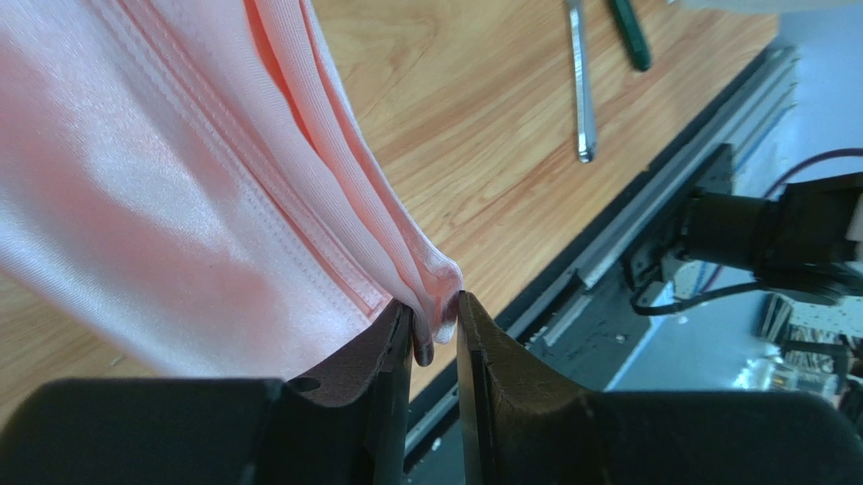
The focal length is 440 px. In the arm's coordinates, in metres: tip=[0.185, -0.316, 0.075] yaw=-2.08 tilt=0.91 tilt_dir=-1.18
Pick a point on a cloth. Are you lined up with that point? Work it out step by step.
Cloth: pixel (152, 203)
Where the gripper would land, going straight down: (359, 269)
Error right in the picture ≈ -0.073 m
Error up in the picture ≈ 0.032 m
Picture right, in the arm's axes = (cos(yaw), sin(yaw)) = (cos(-2.08), sin(-2.08)) = (-0.487, -0.873)
Picture up, in the arm's axes = (-sin(yaw), cos(yaw)) = (0.873, -0.487)
Move = error right · picture right + error up · picture up = -0.073 · (-0.487, -0.873) + 0.032 · (0.873, -0.487) = (0.063, 0.048) m
New position = tip + move = (0.185, -0.316) + (0.063, 0.048) = (0.248, -0.268) m
Distance to move = √(0.063² + 0.048²) = 0.079 m
Lined up (within 0.02 m)? 0.079 ≥ 0.02, so no
